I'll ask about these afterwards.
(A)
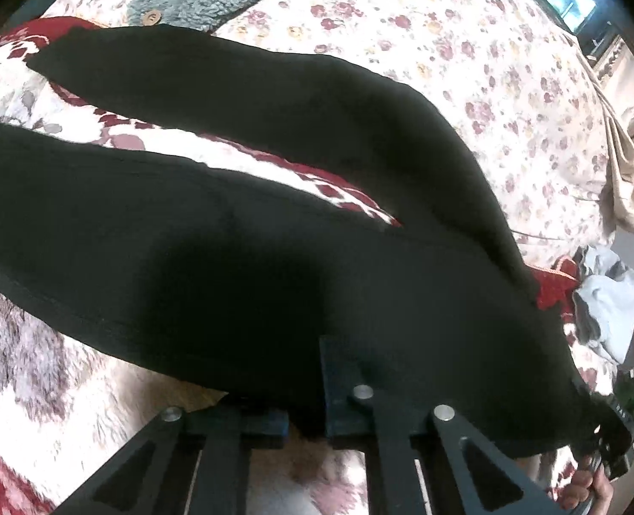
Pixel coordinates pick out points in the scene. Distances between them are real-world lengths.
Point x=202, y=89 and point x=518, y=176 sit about 0.490 m from each other.
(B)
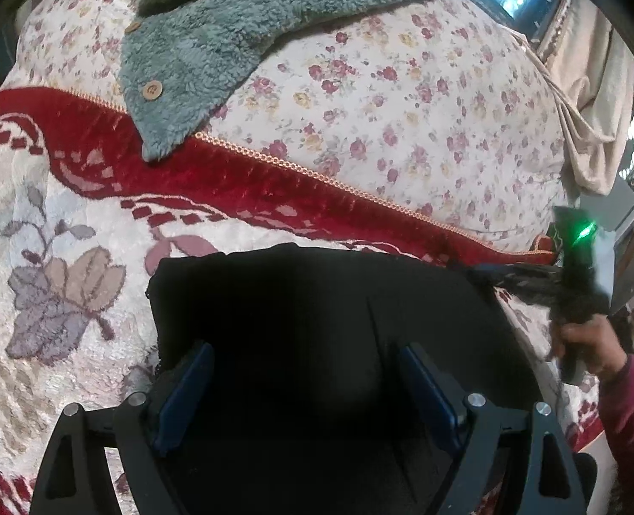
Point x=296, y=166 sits 0.333 m from the camera.
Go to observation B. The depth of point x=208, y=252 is 0.221 m.
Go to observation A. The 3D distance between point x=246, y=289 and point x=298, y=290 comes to 0.026 m.
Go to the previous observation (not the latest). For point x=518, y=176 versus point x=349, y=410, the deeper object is point x=518, y=176.
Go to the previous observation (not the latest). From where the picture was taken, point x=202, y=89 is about 0.211 m away.
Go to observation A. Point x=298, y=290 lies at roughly 0.128 m from the camera.
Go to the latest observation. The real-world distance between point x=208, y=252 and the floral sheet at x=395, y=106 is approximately 0.348 m.
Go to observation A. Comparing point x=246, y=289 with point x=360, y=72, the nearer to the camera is point x=246, y=289.
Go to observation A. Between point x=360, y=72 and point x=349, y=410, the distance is 0.288 m.
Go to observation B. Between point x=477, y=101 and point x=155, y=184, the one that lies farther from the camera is point x=477, y=101.
